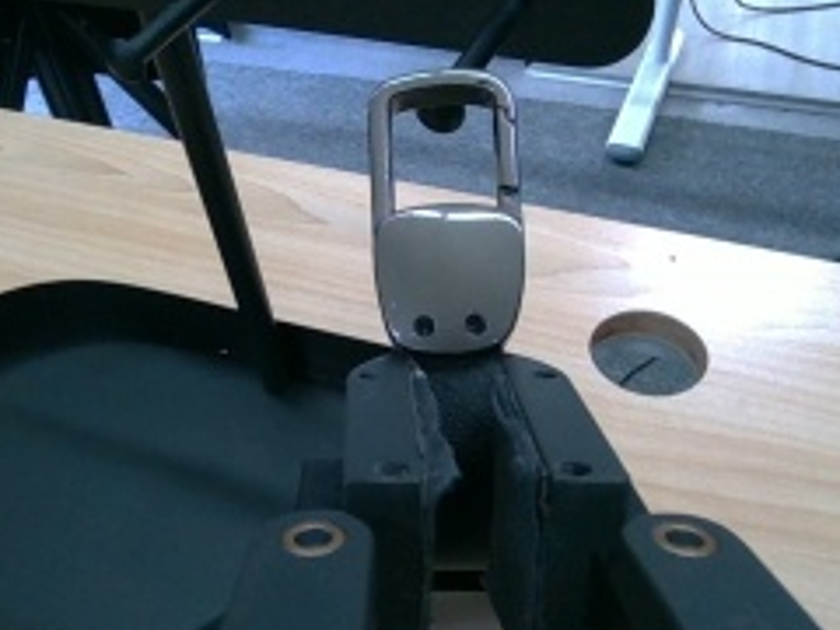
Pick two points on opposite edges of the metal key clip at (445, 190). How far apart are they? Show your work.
Actual size: about 4.2 cm
Opposite edges: (439, 71), (455, 351)
Size in pixels = sqrt((455 - 439)^2 + (351 - 71)^2) = 280 px
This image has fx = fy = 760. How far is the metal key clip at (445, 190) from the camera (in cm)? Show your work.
Distance = focal length * actual size / size in pixels = 760 * 4.2 / 280 = 11.4 cm
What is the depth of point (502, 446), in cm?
9.1
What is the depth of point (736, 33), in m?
1.772
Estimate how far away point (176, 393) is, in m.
0.328
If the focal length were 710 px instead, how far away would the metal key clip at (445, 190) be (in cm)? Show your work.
Distance = focal length * actual size / size in pixels = 710 * 4.2 / 280 = 10.7 cm
